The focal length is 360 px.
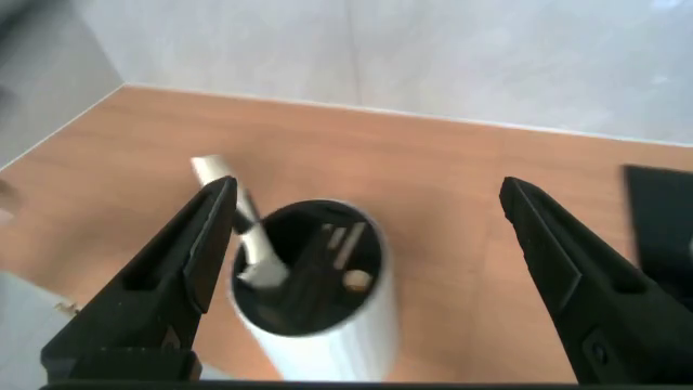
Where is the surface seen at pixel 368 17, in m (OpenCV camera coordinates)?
(0.046, -0.335, 0.664)

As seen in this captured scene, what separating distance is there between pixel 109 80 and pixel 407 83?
0.872 metres

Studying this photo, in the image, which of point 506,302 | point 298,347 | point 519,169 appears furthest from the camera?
point 519,169

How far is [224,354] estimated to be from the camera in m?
0.479

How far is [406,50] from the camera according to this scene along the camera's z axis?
67.8cm

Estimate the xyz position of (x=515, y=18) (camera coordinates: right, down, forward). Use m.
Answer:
(0.279, -0.286, 0.568)

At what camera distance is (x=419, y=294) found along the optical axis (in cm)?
50.6

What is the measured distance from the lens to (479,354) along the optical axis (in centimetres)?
43.8

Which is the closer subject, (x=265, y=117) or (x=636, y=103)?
(x=636, y=103)

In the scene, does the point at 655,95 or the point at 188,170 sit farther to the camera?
the point at 188,170

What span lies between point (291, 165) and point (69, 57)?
696 millimetres

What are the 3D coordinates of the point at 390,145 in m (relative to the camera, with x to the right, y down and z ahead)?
(0.098, -0.105, 0.755)

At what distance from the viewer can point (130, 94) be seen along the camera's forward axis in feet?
3.502

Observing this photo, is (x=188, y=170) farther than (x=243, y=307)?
Yes

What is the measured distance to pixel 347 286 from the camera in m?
0.313

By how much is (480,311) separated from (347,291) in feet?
0.848

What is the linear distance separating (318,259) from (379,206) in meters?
0.322

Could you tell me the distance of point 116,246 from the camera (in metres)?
0.678

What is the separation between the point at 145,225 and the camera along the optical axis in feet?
2.311

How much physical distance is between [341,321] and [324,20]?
24.20 inches

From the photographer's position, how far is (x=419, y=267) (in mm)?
537

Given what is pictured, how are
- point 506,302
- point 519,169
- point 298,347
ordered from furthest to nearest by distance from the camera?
1. point 519,169
2. point 506,302
3. point 298,347

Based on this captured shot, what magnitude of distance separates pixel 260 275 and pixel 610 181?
0.612 m
